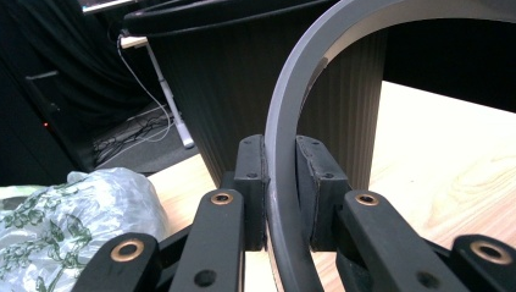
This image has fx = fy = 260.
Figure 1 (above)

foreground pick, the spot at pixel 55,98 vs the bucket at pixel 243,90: the bucket at pixel 243,90
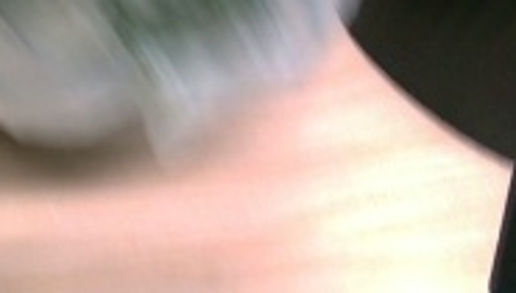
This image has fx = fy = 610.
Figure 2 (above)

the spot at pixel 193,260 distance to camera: 6.5 in
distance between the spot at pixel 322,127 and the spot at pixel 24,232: 4.5 in
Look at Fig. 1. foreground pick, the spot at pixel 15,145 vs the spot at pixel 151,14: the spot at pixel 151,14
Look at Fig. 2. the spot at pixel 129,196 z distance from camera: 6.7 in
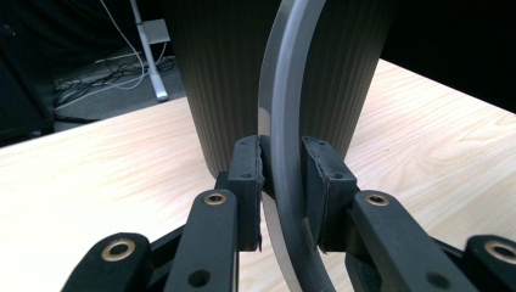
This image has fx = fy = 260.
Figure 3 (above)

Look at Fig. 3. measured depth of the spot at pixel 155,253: 2.4 in
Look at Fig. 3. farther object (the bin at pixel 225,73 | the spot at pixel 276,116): the bin at pixel 225,73
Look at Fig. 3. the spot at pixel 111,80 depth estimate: 76.0 in
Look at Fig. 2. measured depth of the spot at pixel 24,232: 5.8 in
